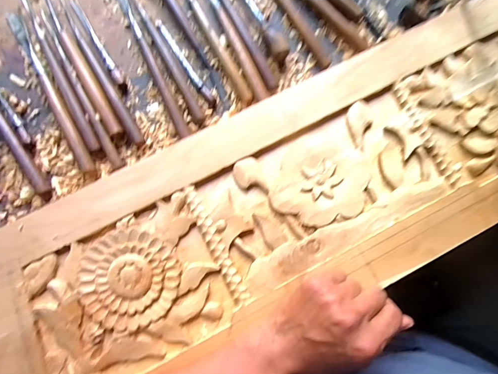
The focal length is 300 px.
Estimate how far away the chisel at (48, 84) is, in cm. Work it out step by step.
Opposite edges: (11, 13), (90, 172)
Actual size: about 23.5 cm
Size in pixels = sqrt((90 - 11)^2 + (172 - 13)^2) = 178 px
Distance from the camera = focal length * actual size / size in pixels = 300 * 23.5 / 178 = 39.6 cm
